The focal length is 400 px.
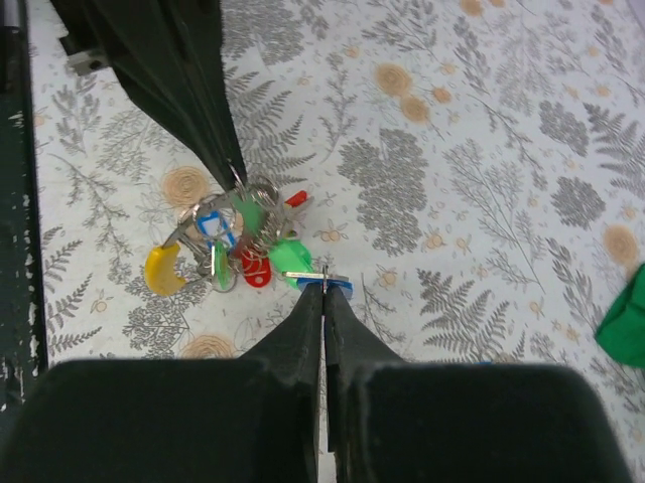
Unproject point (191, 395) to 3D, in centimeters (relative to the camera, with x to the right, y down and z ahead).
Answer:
(-1.1, 1.2, 3.2)

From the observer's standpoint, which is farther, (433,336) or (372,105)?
(372,105)

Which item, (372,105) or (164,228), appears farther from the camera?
(372,105)

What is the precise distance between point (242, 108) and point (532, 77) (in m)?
0.329

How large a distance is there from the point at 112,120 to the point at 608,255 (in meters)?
0.487

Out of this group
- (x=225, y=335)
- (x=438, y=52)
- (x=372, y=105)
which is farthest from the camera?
(x=438, y=52)

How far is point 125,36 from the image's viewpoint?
5.81 inches

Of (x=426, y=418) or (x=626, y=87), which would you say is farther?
(x=626, y=87)

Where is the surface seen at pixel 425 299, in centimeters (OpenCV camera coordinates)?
(8.7, 4.6, 34.3)

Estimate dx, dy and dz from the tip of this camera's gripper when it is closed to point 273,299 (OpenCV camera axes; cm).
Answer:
(-4.2, 2.5, 17.2)

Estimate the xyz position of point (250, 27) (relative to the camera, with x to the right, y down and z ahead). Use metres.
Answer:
(-0.077, -0.223, 0.399)

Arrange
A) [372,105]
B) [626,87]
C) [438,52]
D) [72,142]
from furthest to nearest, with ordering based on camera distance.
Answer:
[626,87] > [438,52] > [372,105] > [72,142]

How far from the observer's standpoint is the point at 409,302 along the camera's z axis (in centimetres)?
34.0

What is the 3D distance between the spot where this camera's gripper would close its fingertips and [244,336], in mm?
179

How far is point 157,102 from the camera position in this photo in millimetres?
188

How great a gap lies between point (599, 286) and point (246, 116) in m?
0.374

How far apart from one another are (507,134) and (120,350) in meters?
0.414

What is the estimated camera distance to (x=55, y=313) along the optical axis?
0.290 meters

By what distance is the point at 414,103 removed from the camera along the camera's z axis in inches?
15.95

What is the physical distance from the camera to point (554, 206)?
1.299 feet

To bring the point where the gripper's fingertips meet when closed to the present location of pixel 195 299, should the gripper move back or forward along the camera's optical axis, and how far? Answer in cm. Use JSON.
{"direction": "forward", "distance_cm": 16.1}

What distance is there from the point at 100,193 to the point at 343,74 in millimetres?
254

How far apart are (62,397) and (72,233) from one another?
33.1 centimetres

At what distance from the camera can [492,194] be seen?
38.7 centimetres

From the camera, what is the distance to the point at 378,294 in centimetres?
33.8

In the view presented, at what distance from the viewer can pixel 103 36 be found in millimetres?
168

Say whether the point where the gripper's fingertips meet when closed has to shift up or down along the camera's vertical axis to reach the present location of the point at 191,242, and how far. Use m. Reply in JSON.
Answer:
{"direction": "up", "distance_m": 0.021}
